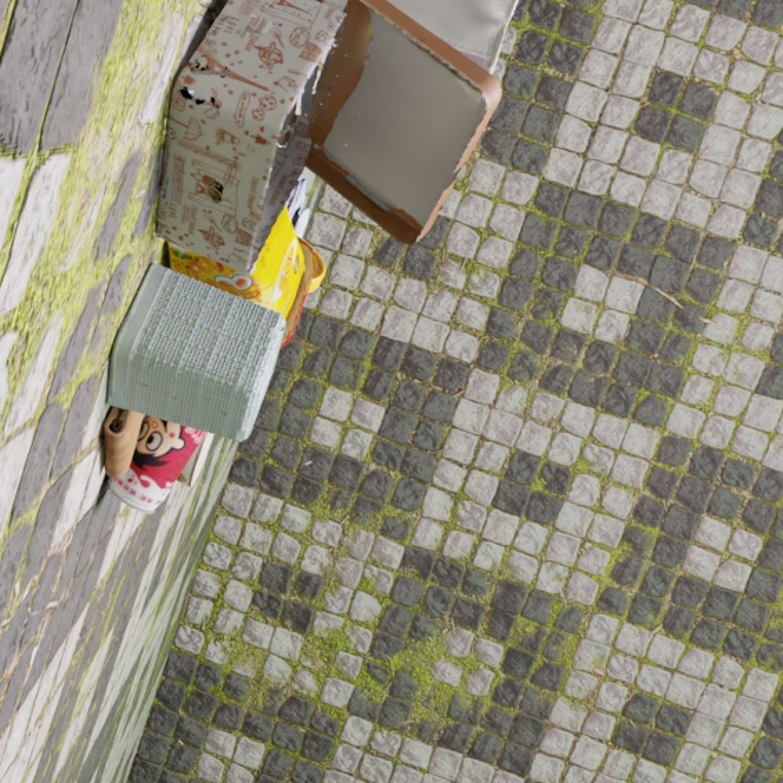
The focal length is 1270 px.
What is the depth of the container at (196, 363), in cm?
95.8
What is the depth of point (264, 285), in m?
0.983
